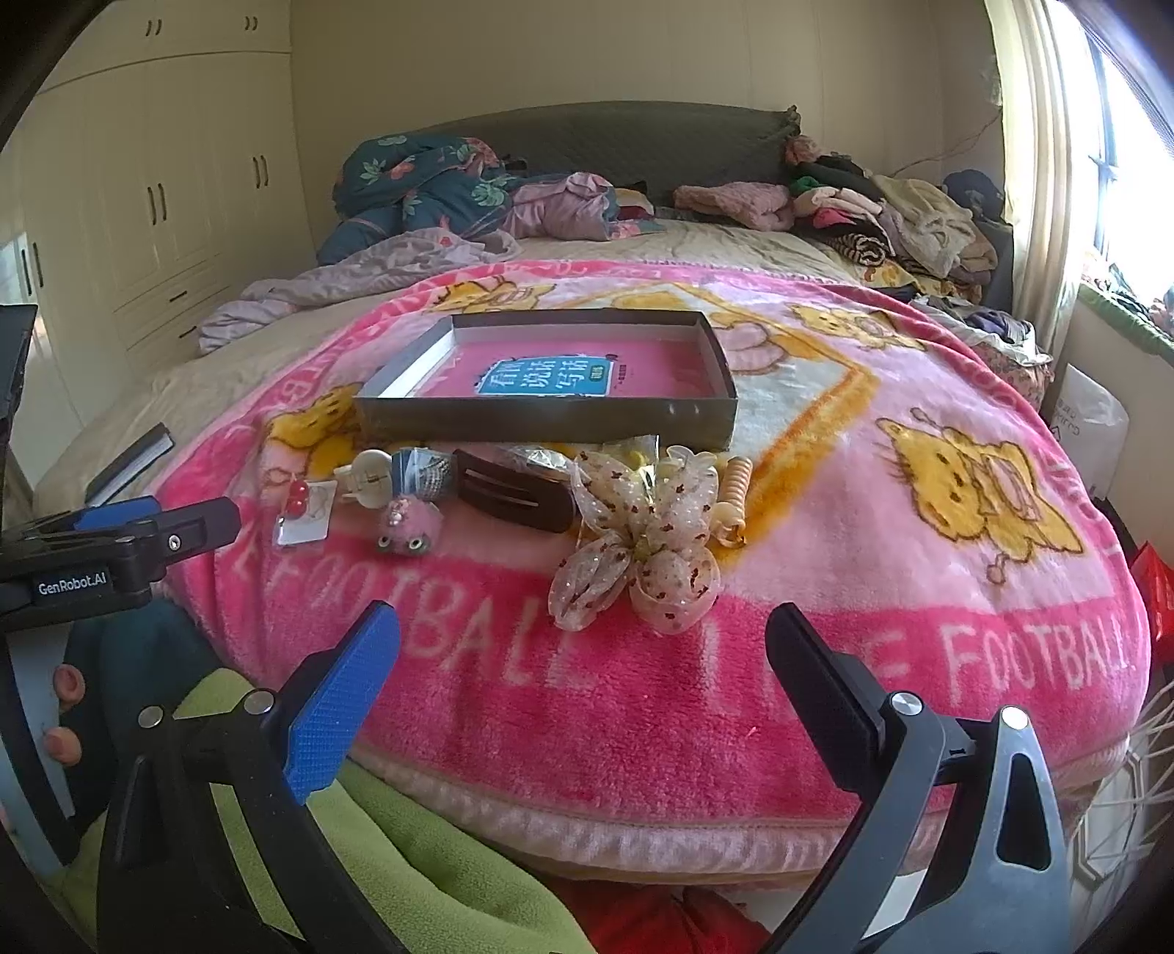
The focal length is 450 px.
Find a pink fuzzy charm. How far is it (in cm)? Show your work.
Position in the image: (409, 525)
Edges: (405, 555), (416, 496)
Size in the image = √((416 − 405)² + (555 − 496)²) = 60 px
Physical size ≈ 3.6 cm
Distance = focal length × physical size ÷ size in the image = 450 × 3.6 ÷ 60 = 27.0 cm
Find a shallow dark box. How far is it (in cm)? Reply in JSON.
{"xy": [695, 422], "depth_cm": 31.0}
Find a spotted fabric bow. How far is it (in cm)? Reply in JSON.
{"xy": [650, 528], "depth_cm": 23.3}
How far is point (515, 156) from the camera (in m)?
1.780
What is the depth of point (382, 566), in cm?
26.0
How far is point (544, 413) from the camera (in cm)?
31.9
